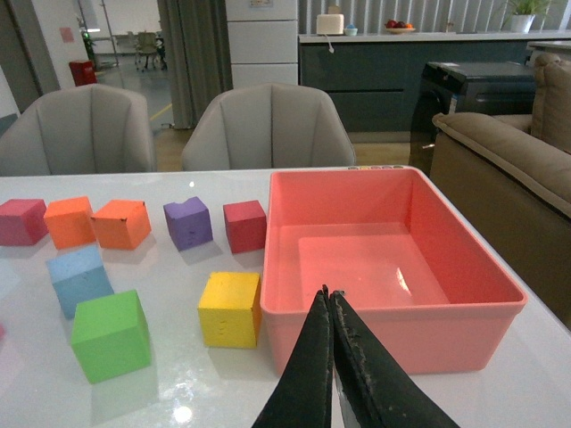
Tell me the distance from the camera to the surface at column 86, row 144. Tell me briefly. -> Depth: 1078 millimetres.
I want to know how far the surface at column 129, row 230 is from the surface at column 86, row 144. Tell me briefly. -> Estimated: 669 millimetres.
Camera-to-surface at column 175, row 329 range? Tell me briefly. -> Looks like 436 millimetres.
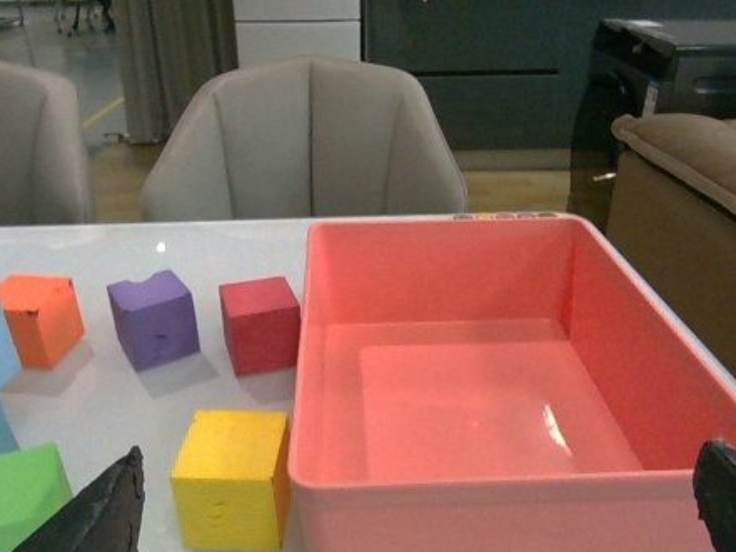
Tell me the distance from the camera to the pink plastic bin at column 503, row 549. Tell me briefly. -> Depth: 337 millimetres.
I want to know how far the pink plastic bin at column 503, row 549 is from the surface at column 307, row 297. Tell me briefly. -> Estimated: 218 millimetres.
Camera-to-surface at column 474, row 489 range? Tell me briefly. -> Looks like 311 millimetres.
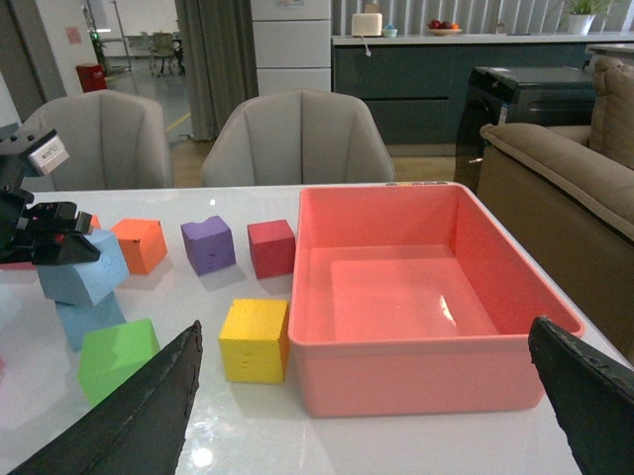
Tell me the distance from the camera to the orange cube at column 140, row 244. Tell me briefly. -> Depth: 559 millimetres.
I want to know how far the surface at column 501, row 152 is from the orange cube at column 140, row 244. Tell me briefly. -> Estimated: 1501 millimetres.
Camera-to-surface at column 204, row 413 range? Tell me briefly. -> Looks like 381 millimetres.
